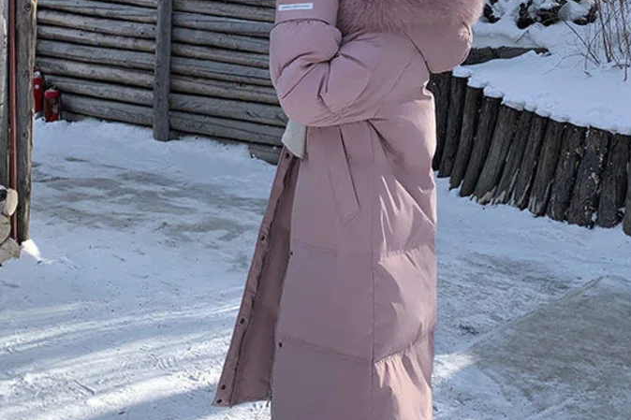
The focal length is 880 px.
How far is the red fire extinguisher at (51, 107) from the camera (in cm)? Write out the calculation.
Opposite edges: (52, 87), (51, 121)
Real span ≈ 34.1 cm
Apparent span = √((52 − 51)² + (121 − 87)²) = 34 px
Distance from the camera = focal length × real span / apparent span = 880 × 34.1 / 34 = 882.6 cm
